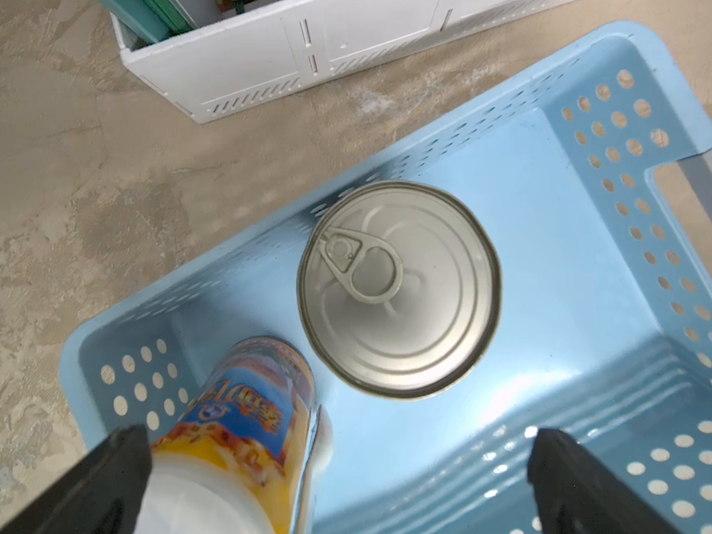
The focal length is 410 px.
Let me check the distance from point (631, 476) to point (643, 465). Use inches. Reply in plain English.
My estimate is 0.4 in.
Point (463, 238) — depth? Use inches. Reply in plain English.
About 5.7 in from the camera.
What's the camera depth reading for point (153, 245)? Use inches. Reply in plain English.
The camera is 10.1 in from point (153, 245).
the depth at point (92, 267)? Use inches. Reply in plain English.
Its depth is about 10.1 in.
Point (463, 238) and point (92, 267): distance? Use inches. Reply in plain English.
Roughly 9.3 in in a straight line.
